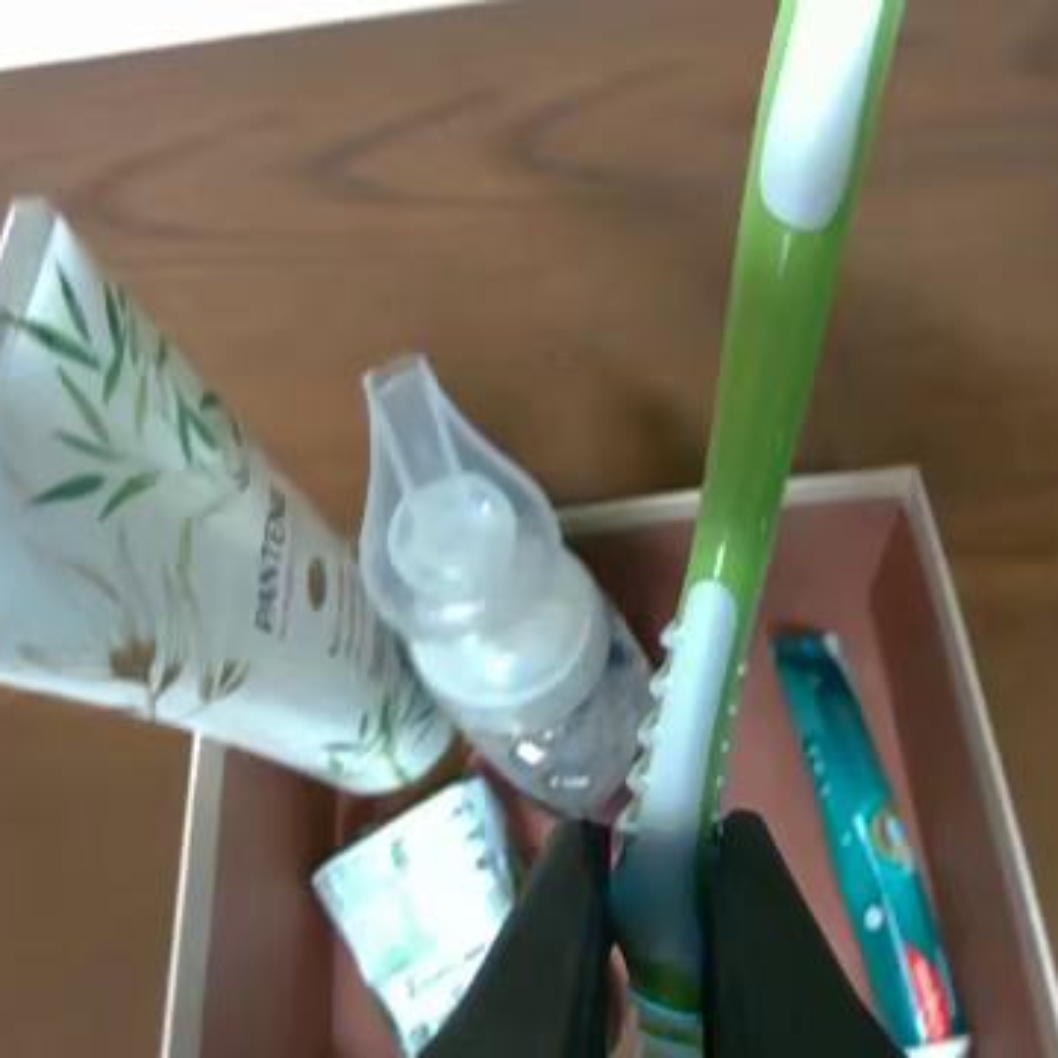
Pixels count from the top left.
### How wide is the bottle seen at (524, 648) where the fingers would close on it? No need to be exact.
Width-wise, the bottle seen at (524, 648) comes in at 32 millimetres.

